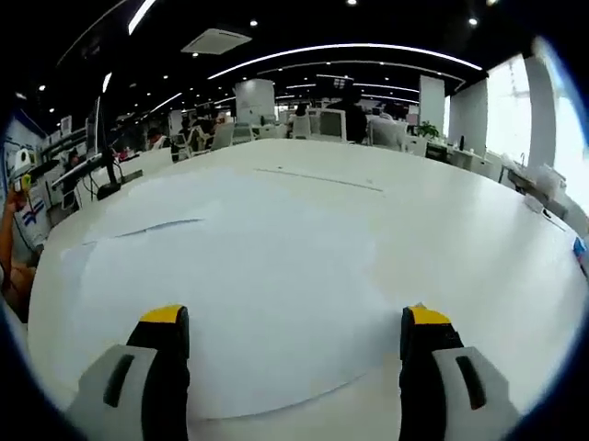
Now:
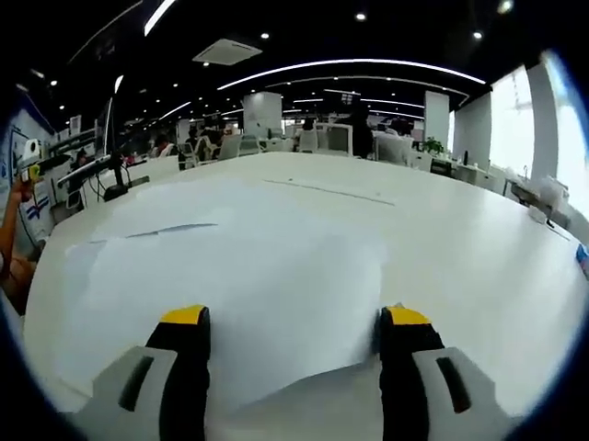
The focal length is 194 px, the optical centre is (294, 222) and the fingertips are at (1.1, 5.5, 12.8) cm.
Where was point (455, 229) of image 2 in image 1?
[451, 217]
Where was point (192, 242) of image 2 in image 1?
[182, 238]
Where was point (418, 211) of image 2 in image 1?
[411, 198]
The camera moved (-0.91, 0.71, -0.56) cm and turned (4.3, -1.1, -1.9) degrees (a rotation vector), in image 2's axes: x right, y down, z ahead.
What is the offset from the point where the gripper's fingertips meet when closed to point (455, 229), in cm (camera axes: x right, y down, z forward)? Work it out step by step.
Same point in image 1: (451, 217)
Lens distortion: too large to triangulate
Estimated depth ≈ 22.4 cm
Right of the camera ≈ 24.8 cm
Down from the camera ≈ 1.0 cm
From the fingertips = (right, down, depth) - fingertips = (24.8, 1.0, 22.4) - (1.1, 5.5, 12.8) = (23.7, -4.5, 9.6) cm
Between the fingers? no
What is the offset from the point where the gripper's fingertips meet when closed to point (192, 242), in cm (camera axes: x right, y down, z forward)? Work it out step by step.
Same point in image 1: (182, 238)
Lens distortion: too large to triangulate
Estimated depth ≈ 20.1 cm
Right of the camera ≈ -11.7 cm
Down from the camera ≈ 2.2 cm
From the fingertips = (right, down, depth) - fingertips = (-11.7, 2.2, 20.1) - (1.1, 5.5, 12.8) = (-12.8, -3.3, 7.3) cm
Between the fingers? no
